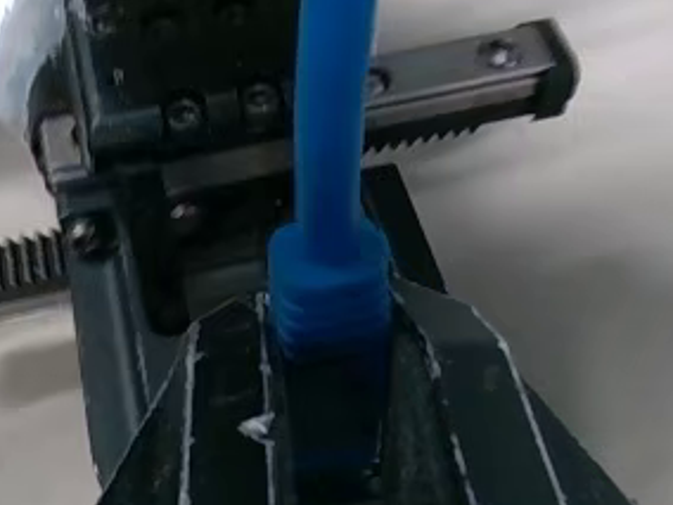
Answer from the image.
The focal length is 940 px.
The z-distance from the camera to the spot at (543,499) is 6.6 centimeters.
distance from the spot at (164,347) to the spot at (543,499) is roughly 6.6 centimeters
The range from the camera to the spot at (22,359) is 15.5 centimeters.
Along the camera's viewing axis, the spot at (591,416) is 14.3 centimeters out.
